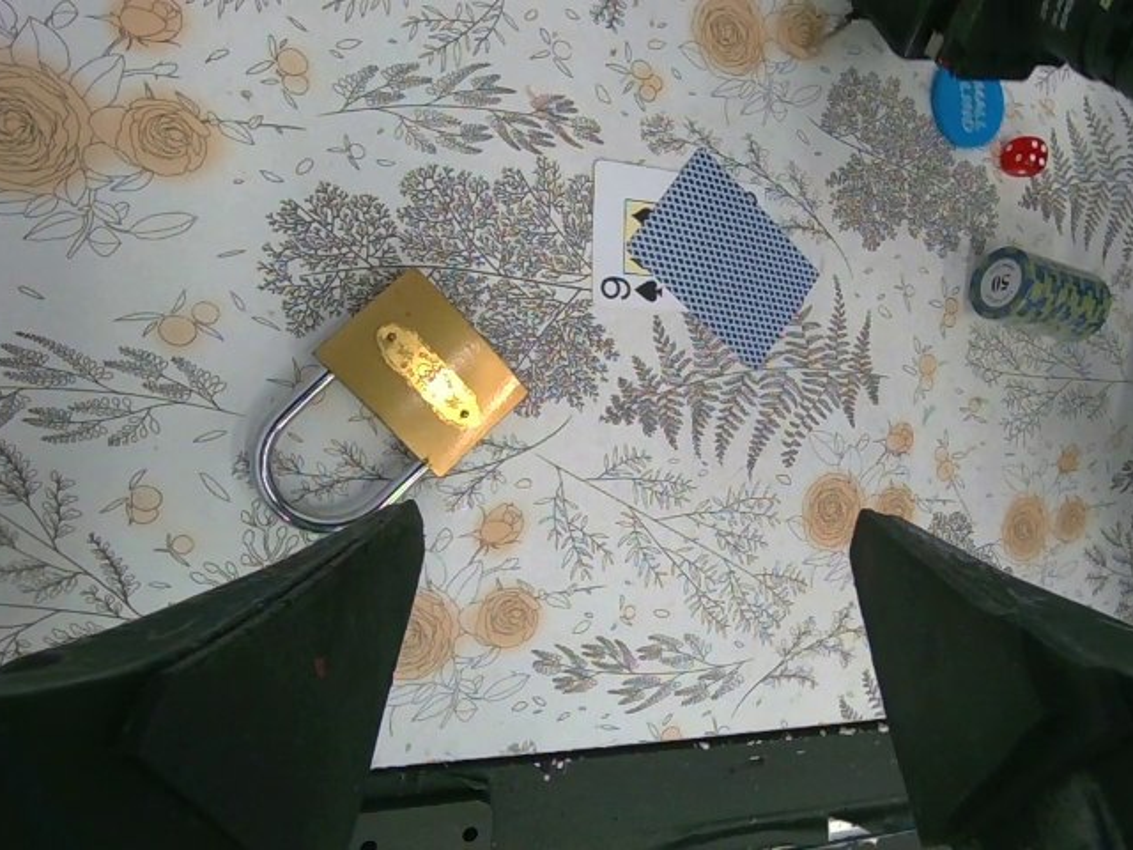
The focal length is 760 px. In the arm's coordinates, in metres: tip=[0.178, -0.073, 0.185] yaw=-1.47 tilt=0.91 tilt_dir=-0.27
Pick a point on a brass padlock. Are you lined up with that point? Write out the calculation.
Brass padlock: pixel (409, 355)
Where the gripper would land, going straight down: (464, 461)
Error right in the image ≈ -0.021 m
Error up in the image ≈ 0.040 m
Image right, in the arm's axes = (cos(yaw), sin(yaw)) = (cos(-1.47), sin(-1.47)) = (0.101, -0.995)
Image up, in the arm's axes = (-sin(yaw), cos(yaw)) = (0.995, 0.101)
Move = error right · image right + error up · image up = -0.021 · (0.101, -0.995) + 0.040 · (0.995, 0.101) = (0.038, 0.025) m
Goal = tip + move = (0.178, -0.073) + (0.038, 0.025) = (0.216, -0.048) m
Length of the move = √(0.038² + 0.025²) = 0.045 m
Lined up (within 0.02 m)? 0.045 ≥ 0.02, so no
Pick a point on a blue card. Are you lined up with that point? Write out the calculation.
Blue card: pixel (710, 243)
Where the gripper would land, going straight down: (464, 461)
Error right in the image ≈ 0.116 m
Error up in the image ≈ 0.097 m
Image right, in the arm's axes = (cos(yaw), sin(yaw)) = (cos(-1.47), sin(-1.47)) = (0.101, -0.995)
Image up, in the arm's axes = (-sin(yaw), cos(yaw)) = (0.995, 0.101)
Move = error right · image right + error up · image up = 0.116 · (0.101, -0.995) + 0.097 · (0.995, 0.101) = (0.108, -0.106) m
Goal = tip + move = (0.178, -0.073) + (0.108, -0.106) = (0.286, -0.179) m
Length of the move = √(0.108² + (-0.106)²) = 0.151 m
Lined up (within 0.02 m)? 0.151 ≥ 0.02, so no
